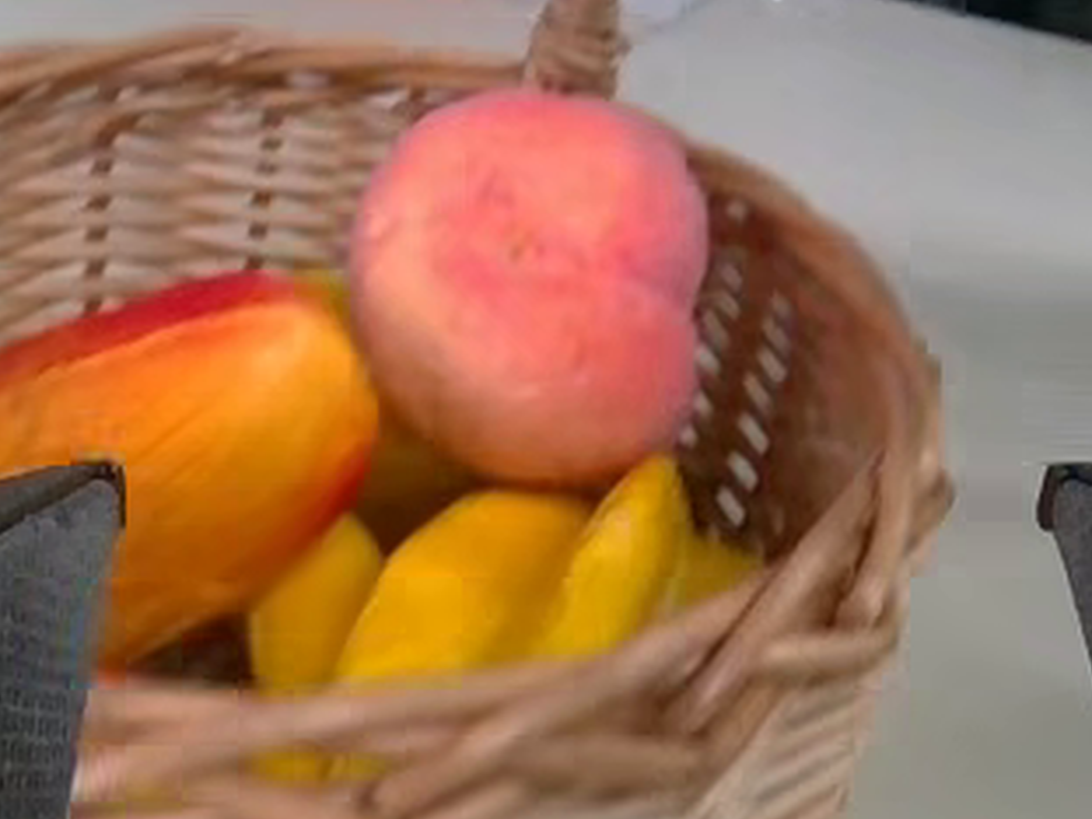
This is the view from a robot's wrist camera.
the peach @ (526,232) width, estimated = 57 millimeters
